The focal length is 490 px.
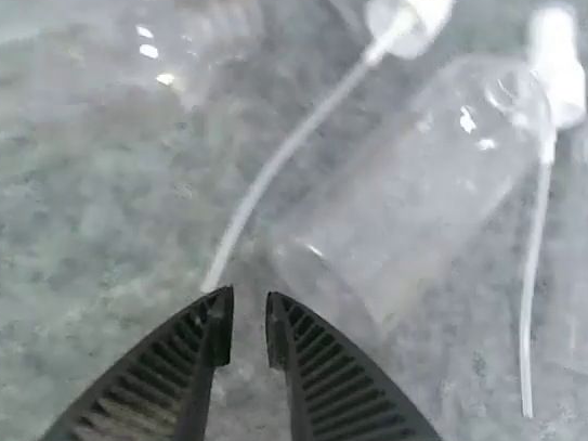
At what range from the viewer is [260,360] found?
0.476 feet

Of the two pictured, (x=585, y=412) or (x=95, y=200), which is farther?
(x=585, y=412)

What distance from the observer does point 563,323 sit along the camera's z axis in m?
0.180

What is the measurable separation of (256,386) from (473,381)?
0.247 feet

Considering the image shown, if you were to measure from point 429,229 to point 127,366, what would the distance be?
11.0 centimetres

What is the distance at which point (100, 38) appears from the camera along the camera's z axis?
14.5 centimetres

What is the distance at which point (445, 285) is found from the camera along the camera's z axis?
0.168m

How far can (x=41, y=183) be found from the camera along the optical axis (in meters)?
0.135

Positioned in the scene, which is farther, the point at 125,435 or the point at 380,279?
the point at 380,279

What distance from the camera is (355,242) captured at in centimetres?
15.9

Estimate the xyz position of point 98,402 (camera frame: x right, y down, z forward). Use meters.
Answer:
(-0.035, 0.033, 0.088)

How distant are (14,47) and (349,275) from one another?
11.9 centimetres

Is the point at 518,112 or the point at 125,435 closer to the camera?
the point at 125,435

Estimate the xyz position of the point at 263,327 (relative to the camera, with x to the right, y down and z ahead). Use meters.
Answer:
(-0.009, 0.032, 0.146)

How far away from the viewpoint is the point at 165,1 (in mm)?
152

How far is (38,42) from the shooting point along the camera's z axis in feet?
0.459

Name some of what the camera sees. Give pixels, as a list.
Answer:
- clear bottle (408, 172)

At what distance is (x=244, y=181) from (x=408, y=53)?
76mm
